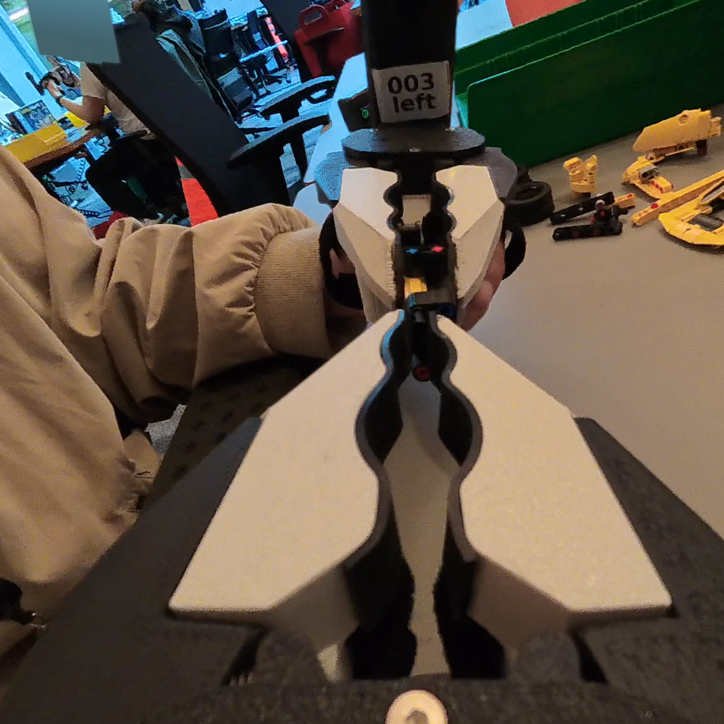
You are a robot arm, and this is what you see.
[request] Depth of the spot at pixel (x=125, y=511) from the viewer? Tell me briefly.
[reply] Maybe 15 inches.
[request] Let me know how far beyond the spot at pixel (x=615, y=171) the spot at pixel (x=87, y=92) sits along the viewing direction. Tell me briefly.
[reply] 104 inches.
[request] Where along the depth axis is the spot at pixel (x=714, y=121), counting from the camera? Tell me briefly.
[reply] I'd estimate 16 inches.
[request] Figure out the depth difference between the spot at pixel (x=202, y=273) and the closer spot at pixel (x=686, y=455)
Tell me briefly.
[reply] 6 inches behind.
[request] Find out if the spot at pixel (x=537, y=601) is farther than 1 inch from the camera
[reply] yes
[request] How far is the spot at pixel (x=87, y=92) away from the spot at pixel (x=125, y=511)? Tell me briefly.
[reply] approx 136 inches
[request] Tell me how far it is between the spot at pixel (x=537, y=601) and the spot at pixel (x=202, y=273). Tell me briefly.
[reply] approx 14 inches
